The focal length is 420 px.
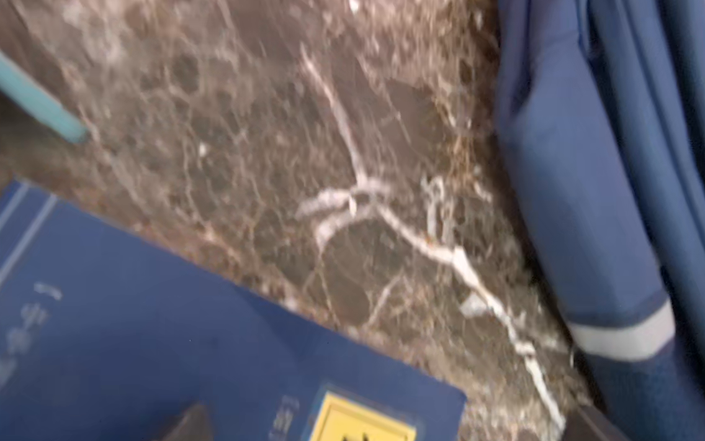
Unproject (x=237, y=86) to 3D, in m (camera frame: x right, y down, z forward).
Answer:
(-0.033, -0.037, 0.122)

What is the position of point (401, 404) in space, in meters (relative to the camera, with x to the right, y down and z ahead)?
(0.015, 0.050, 0.125)

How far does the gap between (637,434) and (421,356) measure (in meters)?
0.087

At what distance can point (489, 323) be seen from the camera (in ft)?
0.524

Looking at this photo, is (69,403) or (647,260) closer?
(69,403)

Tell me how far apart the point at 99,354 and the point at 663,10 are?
0.628 feet

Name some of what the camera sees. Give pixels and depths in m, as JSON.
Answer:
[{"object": "book", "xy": [125, 335], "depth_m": 0.101}]

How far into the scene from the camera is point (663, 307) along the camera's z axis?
13.2 centimetres

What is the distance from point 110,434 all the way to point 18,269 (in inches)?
1.51

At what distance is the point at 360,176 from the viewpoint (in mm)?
139

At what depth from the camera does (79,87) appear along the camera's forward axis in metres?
0.106

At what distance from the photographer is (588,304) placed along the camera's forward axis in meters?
0.138

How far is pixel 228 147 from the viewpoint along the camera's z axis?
121 millimetres

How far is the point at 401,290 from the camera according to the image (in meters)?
0.143

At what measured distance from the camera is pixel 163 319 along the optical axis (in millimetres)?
104

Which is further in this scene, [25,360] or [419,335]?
[419,335]

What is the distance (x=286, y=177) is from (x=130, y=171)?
0.041m

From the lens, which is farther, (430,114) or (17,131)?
(430,114)
